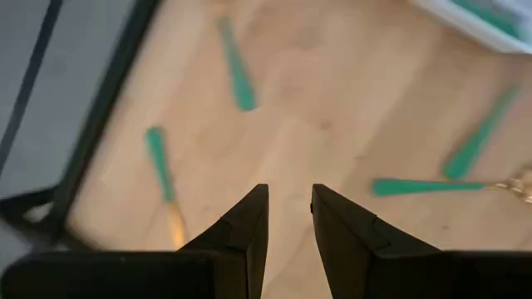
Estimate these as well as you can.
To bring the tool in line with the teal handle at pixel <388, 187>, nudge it right.
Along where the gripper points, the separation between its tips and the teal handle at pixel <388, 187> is 17.0 cm.
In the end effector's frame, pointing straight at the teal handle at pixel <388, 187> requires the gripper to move down.
